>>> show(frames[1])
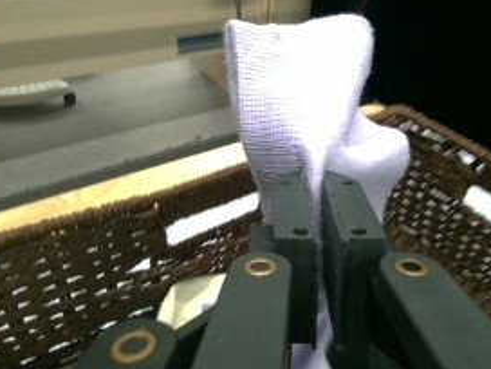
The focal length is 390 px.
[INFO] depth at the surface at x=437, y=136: 0.315 meters.
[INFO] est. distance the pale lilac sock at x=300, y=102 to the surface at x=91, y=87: 2.105 meters.
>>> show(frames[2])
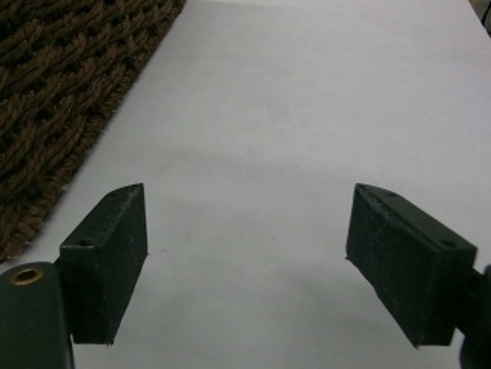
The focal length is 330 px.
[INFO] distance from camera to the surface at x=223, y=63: 0.235 meters.
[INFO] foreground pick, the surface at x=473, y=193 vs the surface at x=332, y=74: The surface at x=473, y=193.
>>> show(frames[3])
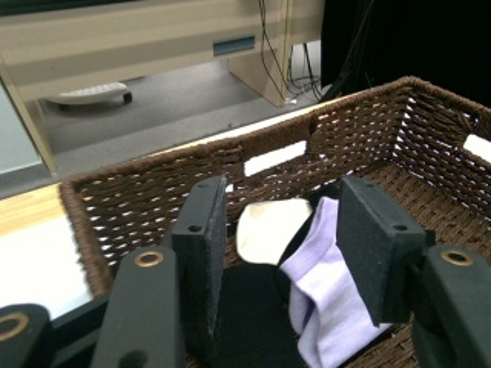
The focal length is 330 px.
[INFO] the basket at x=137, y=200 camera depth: 0.281 meters.
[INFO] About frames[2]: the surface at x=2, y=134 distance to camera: 0.114 meters.
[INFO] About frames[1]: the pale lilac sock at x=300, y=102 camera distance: 0.118 meters.
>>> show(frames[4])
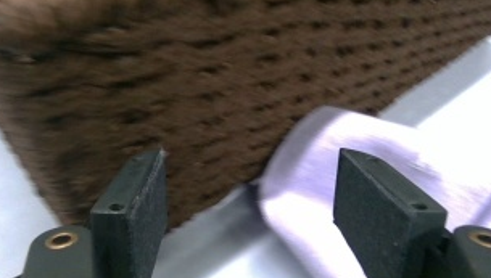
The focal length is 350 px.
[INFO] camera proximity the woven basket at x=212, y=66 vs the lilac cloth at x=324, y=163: The woven basket.
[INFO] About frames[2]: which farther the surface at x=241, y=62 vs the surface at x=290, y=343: The surface at x=241, y=62.
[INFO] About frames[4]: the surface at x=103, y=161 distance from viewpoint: 0.106 meters.
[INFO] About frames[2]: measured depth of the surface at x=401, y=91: 0.218 meters.
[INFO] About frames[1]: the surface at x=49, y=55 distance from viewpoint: 1.286 meters.
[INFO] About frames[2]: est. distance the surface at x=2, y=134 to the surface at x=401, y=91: 0.217 meters.
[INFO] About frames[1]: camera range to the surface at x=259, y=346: 0.052 meters.
